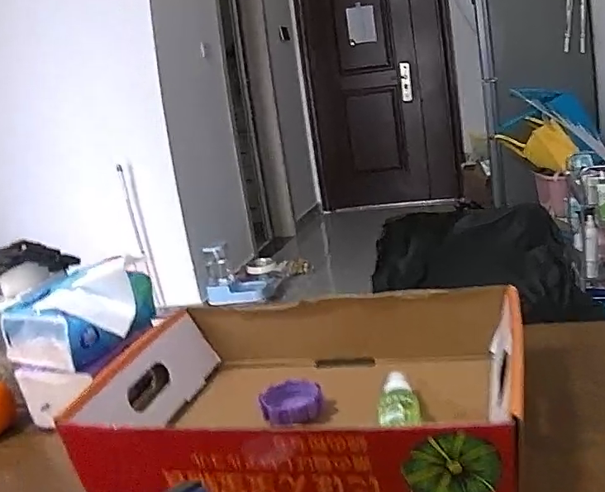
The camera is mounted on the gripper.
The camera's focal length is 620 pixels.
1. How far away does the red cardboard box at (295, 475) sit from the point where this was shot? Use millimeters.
About 365 mm from the camera.
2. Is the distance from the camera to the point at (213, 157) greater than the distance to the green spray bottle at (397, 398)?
yes
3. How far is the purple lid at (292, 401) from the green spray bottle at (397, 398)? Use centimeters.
My estimate is 10.0 cm.
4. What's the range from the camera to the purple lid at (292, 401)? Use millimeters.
Somewhere near 501 mm.
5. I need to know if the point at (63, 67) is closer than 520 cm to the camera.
yes
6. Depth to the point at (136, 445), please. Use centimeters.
Estimated at 39.6 cm.
